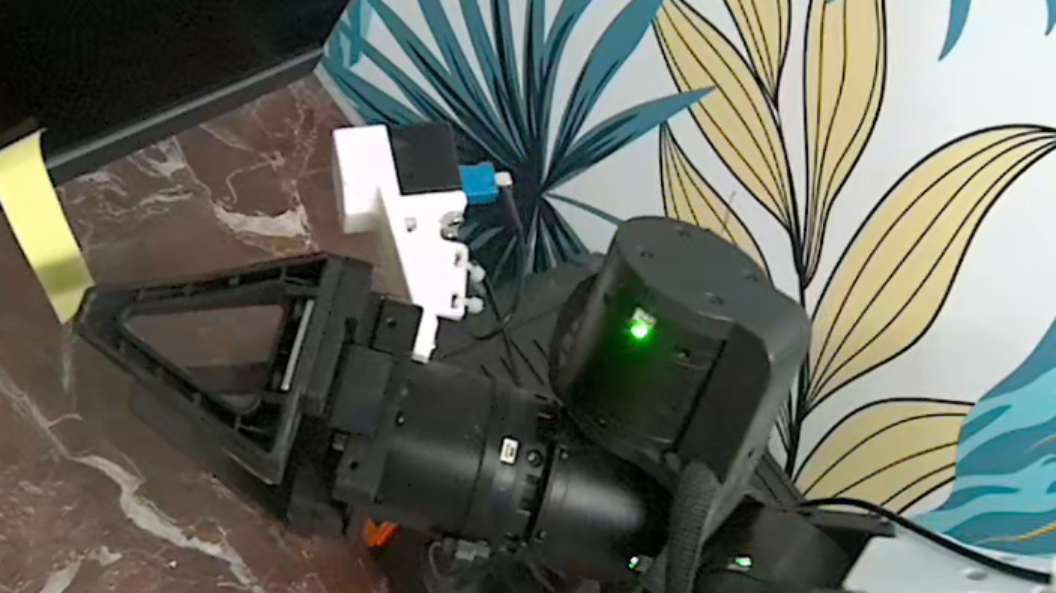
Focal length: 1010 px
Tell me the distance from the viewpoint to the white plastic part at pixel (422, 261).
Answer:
37.2 centimetres.
